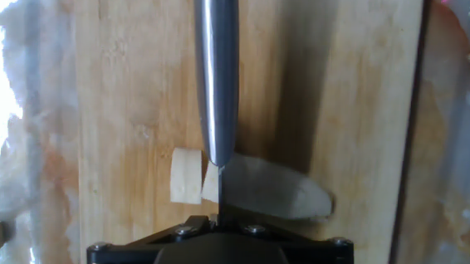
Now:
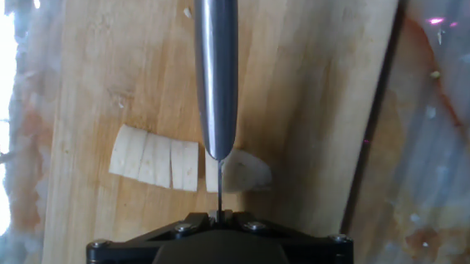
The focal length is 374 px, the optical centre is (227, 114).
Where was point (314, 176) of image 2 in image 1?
[359, 181]
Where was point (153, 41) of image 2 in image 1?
[171, 61]
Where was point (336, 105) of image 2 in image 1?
[373, 104]
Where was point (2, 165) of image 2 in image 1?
[28, 213]
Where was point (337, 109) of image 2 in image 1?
[375, 107]
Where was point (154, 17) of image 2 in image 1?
[169, 37]
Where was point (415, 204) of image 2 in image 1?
[468, 197]
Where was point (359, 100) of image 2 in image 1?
[397, 94]
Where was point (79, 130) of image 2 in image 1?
[104, 166]
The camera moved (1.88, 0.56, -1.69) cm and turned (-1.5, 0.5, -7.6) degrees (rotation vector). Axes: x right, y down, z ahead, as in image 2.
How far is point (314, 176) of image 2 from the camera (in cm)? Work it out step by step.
Match in image 1: (359, 181)
Lens distortion: small
With the camera's turn undone = (359, 181) rotated by (1.5, -0.5, 7.6) degrees = (345, 187)
Parallax in x = 345 − 314 = 31 px
Pixels from centre = 345 − 227 = 118 px
Depth = (focal length × move right − pixels from centre × move ahead) / parallax = (374 × 1.88 − 118 × (-1.69)) / 31 = (703.12 − (-199.42)) / 31 = 902.54 / 31 = 29.1 cm
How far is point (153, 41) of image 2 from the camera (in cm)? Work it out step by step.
Match in image 1: (171, 61)
Lens distortion: small
With the camera's turn undone = (171, 61) rotated by (1.5, -0.5, 7.6) degrees = (176, 44)
Parallax in x = 176 − 153 = 23 px
Pixels from centre = 176 − 227 = -51 px
Depth = (focal length × move right − pixels from centre × move ahead) / parallax = (374 × 1.88 − (-51) × (-1.69)) / 23 = (703.12 − 86.19) / 23 = 616.93 / 23 = 26.8 cm
